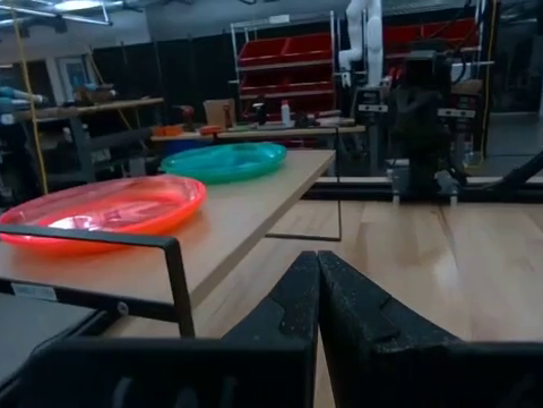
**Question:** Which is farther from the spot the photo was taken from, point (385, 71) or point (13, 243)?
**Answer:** point (385, 71)

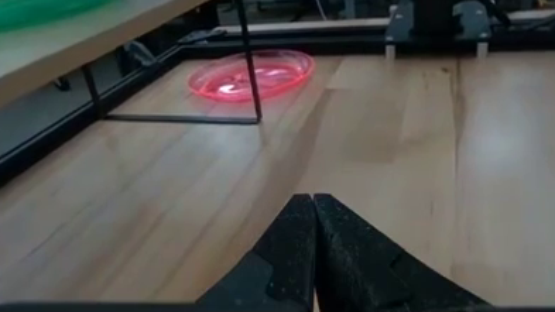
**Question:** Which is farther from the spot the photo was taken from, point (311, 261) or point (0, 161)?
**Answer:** point (0, 161)

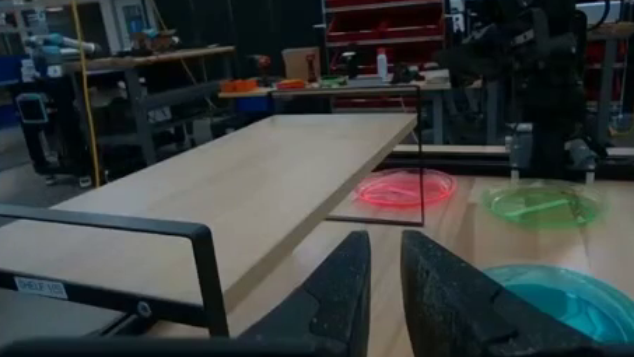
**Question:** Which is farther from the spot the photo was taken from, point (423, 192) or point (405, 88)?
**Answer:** point (405, 88)

